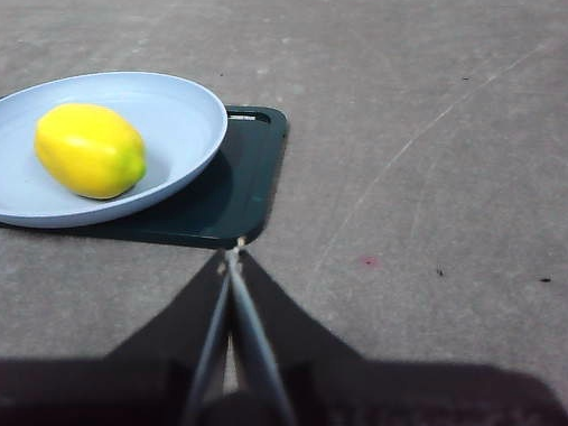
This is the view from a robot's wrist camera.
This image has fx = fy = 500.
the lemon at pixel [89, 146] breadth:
72mm
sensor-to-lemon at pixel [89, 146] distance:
307mm
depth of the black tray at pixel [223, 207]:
323mm
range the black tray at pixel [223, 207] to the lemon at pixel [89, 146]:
92mm
